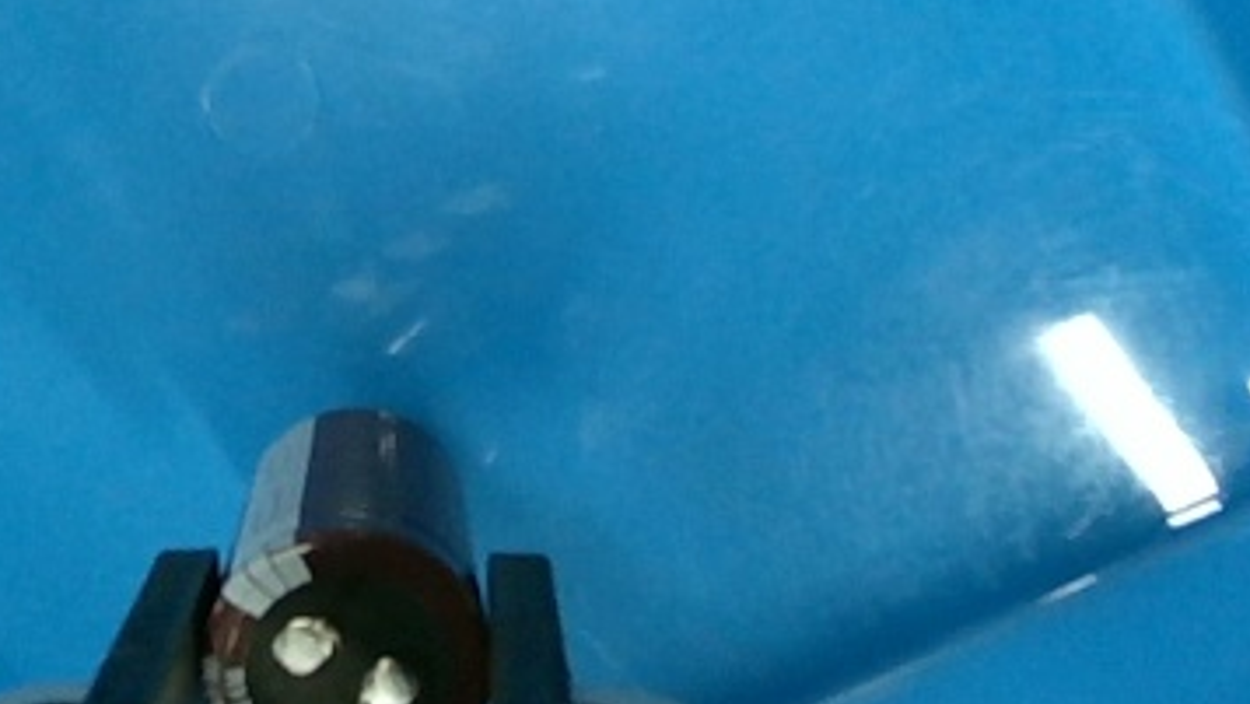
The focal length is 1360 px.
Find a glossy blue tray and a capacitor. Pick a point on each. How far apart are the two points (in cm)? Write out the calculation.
Glossy blue tray: at (775, 15), depth ≈ 17.7 cm
Capacitor: at (341, 611), depth ≈ 14.1 cm
Gap in the image plane ≈ 8.5 cm
Depth gap = 17.7 - 14.1 = 3.6 cm
Straight-line distance = √(gap in the image plane² + depth gap²) = √(8.5² + 3.6²) = 9.2 cm
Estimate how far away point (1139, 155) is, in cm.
17.3
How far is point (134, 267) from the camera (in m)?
0.198
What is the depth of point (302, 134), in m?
0.190
